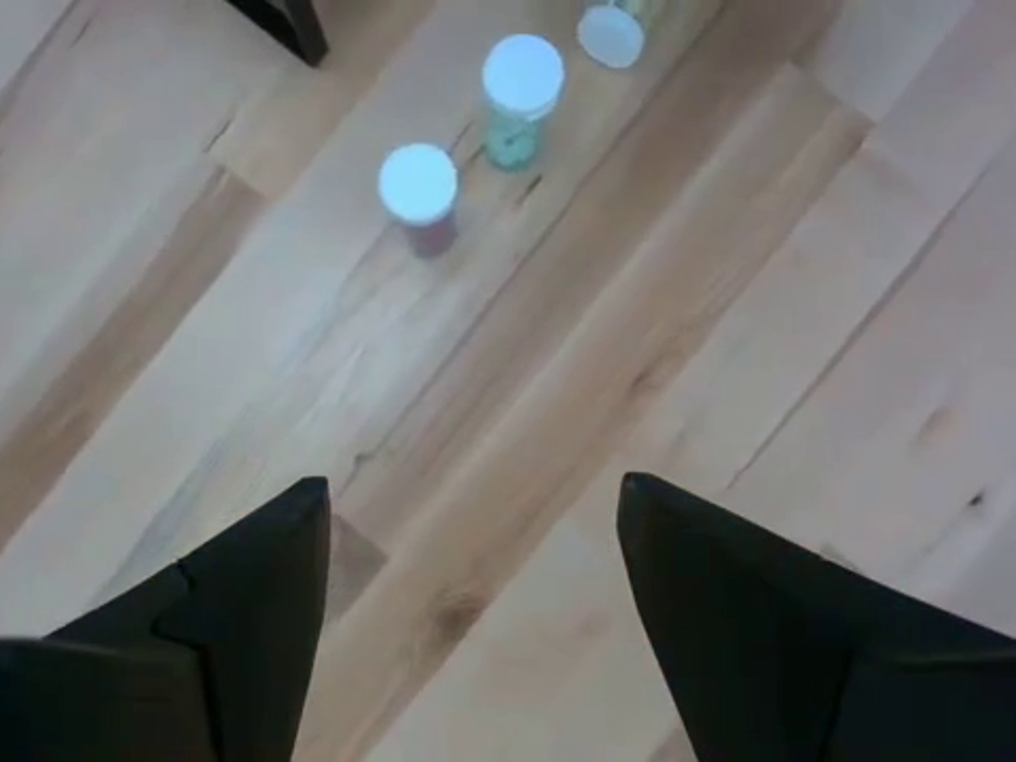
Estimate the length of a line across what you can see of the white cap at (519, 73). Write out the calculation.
Real size ≈ 2.6 cm
Endpoints: (485, 62), (561, 87)
Size in pixels = √((561 − 485)² + (87 − 62)²) = 80 px
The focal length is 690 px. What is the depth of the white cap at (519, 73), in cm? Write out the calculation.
Distance = focal length × real size / size in pixels = 690 × 2.6 / 80 = 22.4 cm
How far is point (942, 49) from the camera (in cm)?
27.3
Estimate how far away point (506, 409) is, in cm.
28.2
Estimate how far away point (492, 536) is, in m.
0.280
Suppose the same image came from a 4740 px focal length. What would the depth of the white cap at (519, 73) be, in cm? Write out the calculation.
Distance = focal length × real size / size in pixels = 4740 × 2.6 / 80 = 154.1 cm
